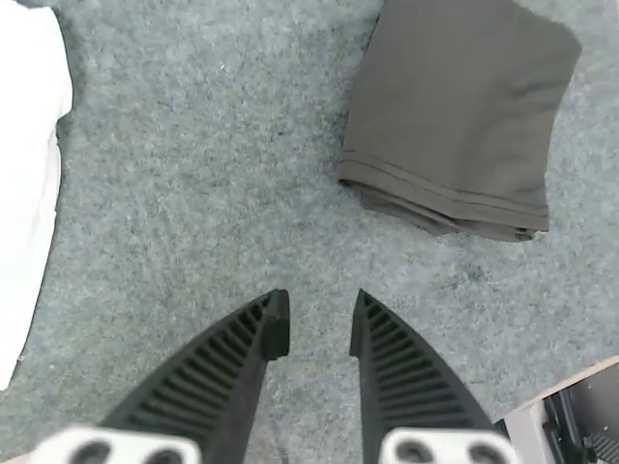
What distance is the point at (21, 111) from the camera at? Reply in plain English.
=> Somewhere near 25.1 centimetres.
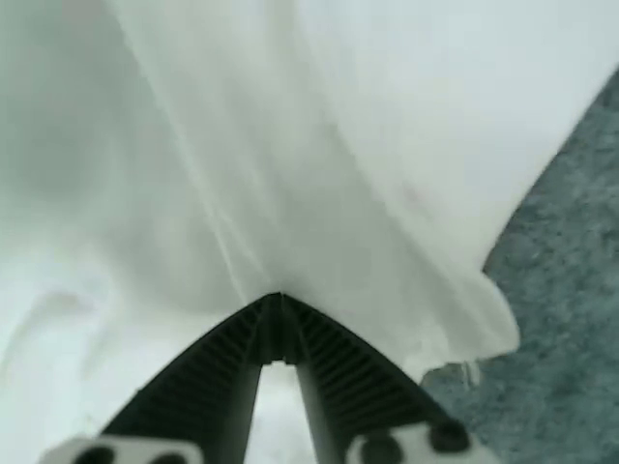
What distance is the white shirt near (338, 145) from the camera at? Reply in plain English.
=> Somewhere near 11.9 centimetres.
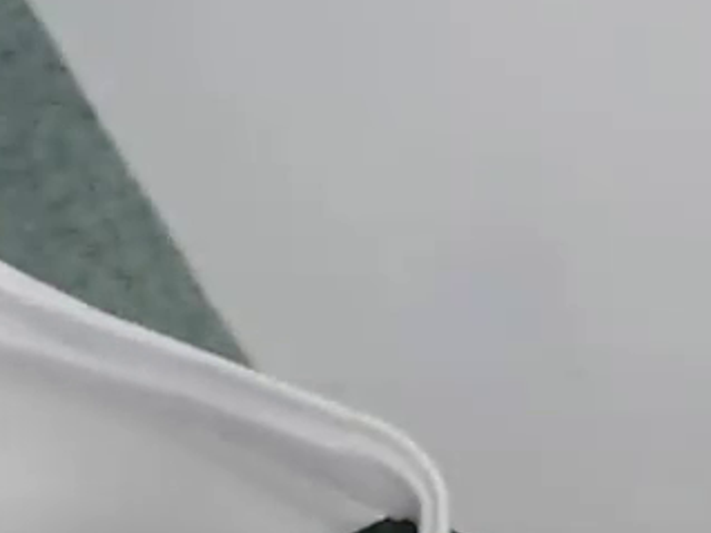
What distance is the point at (433, 328) from the camera at? Reply in plain English.
=> Somewhere near 35.3 centimetres.
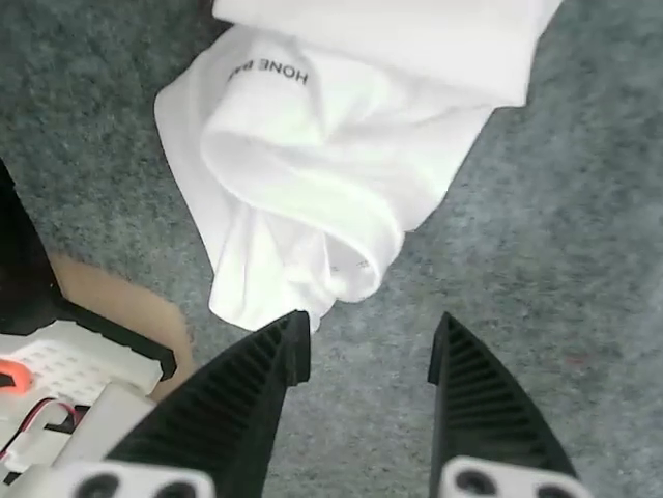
What distance is the brown board near (115, 302) from the camera at? Reply in plain English.
=> Somewhere near 23.0 centimetres.
